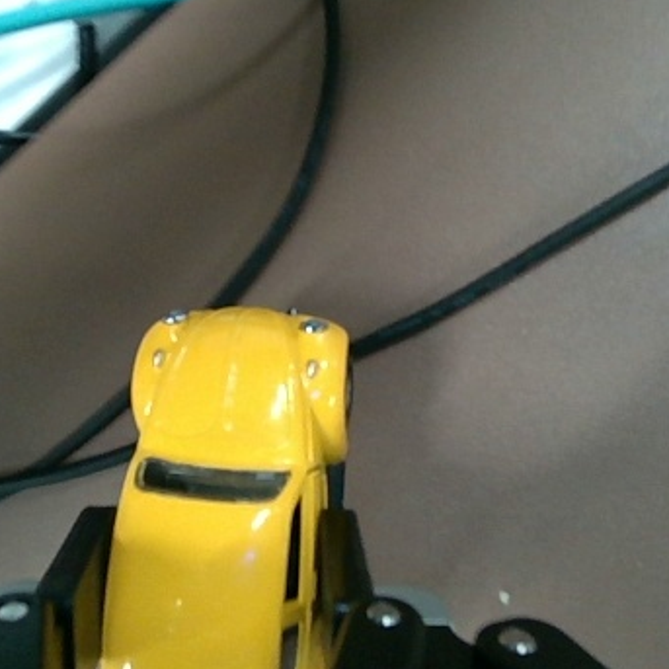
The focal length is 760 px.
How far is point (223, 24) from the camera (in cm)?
25.3
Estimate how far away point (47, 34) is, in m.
0.279
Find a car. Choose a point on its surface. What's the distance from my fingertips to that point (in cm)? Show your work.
Where the fingertips would meet: pixel (222, 552), depth ≈ 16.4 cm
Car: pixel (217, 636), depth ≈ 13.8 cm
Ahead = object depth - fingertip depth = 13.8 - 16.4 = -2.6 cm
Right of the fingertips ≈ 0.1 cm
Down from the fingertips ≈ 0.6 cm
Total distance = sqrt(ahead^2 + right^2 + down^2) = sqrt((-2.6)^2 + 0.1^2 + 0.6^2) = 2.7 cm
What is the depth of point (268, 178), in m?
0.236
